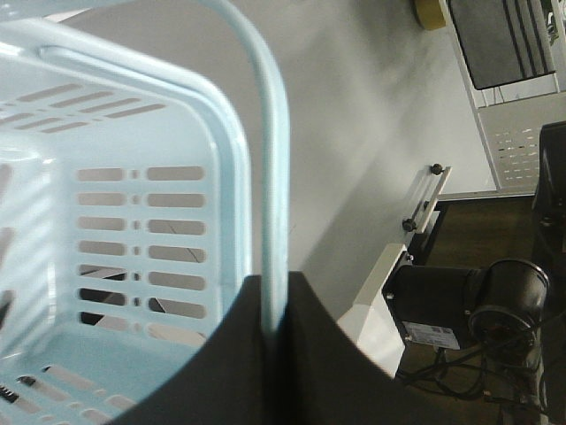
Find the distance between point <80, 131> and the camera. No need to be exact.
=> 26 cm
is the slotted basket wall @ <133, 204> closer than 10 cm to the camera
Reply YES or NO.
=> NO
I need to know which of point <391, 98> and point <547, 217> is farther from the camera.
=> point <391, 98>
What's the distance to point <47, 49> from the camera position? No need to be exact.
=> 17 cm
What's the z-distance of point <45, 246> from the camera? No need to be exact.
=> 31 cm
